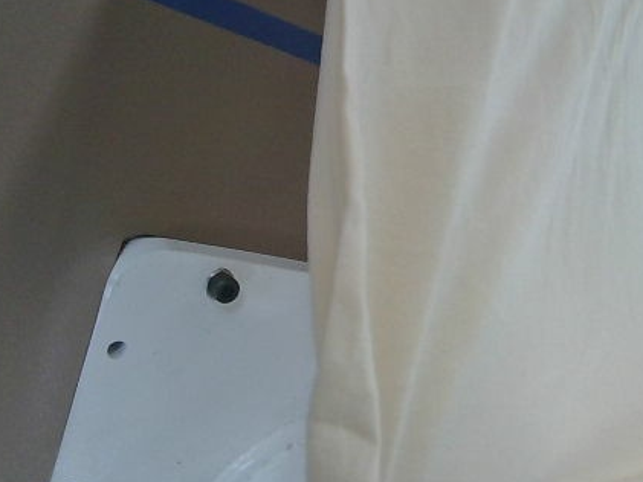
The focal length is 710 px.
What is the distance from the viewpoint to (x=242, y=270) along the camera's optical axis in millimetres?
276

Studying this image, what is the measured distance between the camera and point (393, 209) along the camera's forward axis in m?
0.219

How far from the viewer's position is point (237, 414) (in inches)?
11.94

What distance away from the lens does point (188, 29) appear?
0.233 m

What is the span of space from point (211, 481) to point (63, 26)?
19.9 cm

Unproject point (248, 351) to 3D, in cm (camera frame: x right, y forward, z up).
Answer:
(-3.0, 29.2, -4.6)

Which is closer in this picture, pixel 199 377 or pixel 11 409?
pixel 11 409

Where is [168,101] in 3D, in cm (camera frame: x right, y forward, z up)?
(-5.2, 23.9, 4.7)

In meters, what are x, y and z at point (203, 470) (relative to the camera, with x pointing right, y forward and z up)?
(-0.051, 0.306, -0.099)

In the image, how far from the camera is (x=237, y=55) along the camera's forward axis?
245 mm

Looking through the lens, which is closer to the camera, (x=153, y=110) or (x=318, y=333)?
(x=318, y=333)

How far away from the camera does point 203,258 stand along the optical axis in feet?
0.872

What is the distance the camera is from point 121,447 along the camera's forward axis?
0.279 metres

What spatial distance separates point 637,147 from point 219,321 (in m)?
0.209

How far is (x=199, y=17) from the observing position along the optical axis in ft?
0.766

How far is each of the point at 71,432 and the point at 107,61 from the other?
0.457 ft

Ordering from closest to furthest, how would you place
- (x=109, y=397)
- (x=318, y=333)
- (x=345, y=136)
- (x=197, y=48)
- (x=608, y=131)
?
(x=318, y=333) → (x=345, y=136) → (x=197, y=48) → (x=109, y=397) → (x=608, y=131)

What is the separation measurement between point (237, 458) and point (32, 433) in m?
0.091

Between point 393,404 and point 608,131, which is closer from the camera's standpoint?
point 393,404

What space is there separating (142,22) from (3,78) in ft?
0.152

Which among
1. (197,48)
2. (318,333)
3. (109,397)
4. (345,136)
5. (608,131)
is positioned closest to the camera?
(318,333)

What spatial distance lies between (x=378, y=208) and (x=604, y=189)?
154 mm

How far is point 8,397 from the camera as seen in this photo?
0.249 metres
